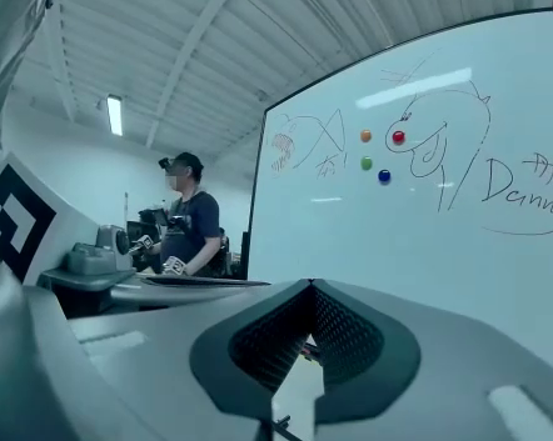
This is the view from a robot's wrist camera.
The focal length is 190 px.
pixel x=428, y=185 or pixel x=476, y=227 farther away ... Pixel x=428, y=185.
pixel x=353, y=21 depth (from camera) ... 907mm.
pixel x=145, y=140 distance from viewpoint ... 2795mm.
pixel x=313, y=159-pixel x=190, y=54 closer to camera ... Pixel x=313, y=159.
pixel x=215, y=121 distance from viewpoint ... 2388mm.
